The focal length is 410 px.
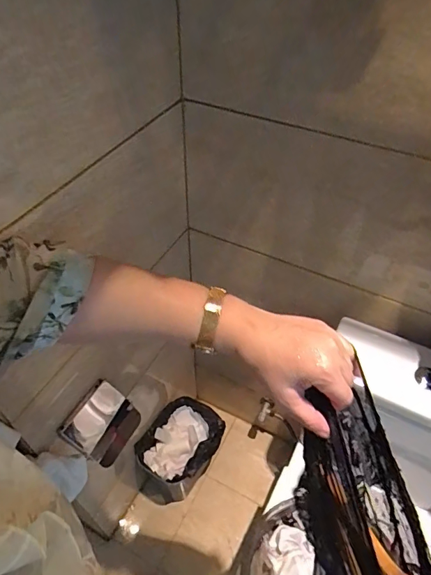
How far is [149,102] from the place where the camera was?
25.83 inches

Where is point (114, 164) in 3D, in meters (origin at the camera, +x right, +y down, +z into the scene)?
(-0.159, -0.192, 0.645)

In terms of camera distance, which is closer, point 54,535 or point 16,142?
point 54,535

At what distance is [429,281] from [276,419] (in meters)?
0.781

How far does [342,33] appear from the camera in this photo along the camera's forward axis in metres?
0.569

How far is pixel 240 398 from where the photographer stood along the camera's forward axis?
4.899ft

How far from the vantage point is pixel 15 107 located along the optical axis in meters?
0.475

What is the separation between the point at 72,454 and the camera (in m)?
0.766

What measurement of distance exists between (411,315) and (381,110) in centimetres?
39.2

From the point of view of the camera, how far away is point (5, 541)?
0.600ft

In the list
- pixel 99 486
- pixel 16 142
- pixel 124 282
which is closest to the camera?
pixel 124 282

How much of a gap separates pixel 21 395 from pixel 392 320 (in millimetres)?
691

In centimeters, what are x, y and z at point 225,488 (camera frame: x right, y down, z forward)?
(3.4, 66.9, 137.3)

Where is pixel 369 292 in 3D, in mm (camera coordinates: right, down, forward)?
(309, 10, 826)

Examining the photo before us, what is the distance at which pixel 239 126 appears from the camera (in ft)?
2.468

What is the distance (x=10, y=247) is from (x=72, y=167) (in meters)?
0.248

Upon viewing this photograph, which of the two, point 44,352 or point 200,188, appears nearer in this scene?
point 44,352

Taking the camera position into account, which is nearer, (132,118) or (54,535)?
(54,535)

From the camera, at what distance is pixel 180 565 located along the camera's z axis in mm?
1222

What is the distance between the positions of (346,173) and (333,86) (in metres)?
0.154

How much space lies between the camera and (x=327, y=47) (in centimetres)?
59.8

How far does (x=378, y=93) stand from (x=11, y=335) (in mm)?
592

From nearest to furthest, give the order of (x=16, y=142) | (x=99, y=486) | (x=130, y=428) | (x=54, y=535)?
(x=54, y=535) < (x=16, y=142) < (x=130, y=428) < (x=99, y=486)
